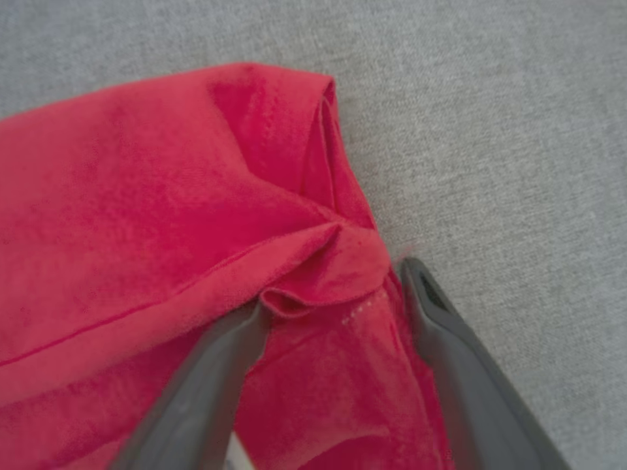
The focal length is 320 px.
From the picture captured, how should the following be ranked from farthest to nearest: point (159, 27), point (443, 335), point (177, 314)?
1. point (159, 27)
2. point (177, 314)
3. point (443, 335)

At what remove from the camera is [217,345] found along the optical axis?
2.94 inches

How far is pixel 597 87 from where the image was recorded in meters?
0.10

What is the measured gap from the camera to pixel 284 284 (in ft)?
0.30

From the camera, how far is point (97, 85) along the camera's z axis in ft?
0.36

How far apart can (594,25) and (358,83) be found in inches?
3.26

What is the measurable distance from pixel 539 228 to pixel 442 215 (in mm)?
31

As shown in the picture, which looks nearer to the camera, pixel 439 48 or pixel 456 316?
pixel 456 316

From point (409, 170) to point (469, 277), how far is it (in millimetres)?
38

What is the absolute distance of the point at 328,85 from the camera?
97 millimetres

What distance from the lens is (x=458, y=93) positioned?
9.9cm

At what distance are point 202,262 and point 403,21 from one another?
9.8 cm

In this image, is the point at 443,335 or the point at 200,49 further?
the point at 200,49

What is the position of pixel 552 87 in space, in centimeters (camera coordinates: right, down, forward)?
(7.7, -4.8, 9.7)

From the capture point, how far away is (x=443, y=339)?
2.75 inches

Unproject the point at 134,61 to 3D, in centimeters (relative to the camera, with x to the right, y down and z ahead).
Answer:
(-5.6, -5.5, 11.1)

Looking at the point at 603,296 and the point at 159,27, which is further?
the point at 159,27

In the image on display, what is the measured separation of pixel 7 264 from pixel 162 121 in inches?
2.54

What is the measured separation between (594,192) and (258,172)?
0.346 feet

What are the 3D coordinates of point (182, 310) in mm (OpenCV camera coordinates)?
(-36, 21, 90)

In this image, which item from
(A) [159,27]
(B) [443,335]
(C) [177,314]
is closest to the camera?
(B) [443,335]

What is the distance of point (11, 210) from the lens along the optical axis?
10.2 cm

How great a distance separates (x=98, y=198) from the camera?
100mm
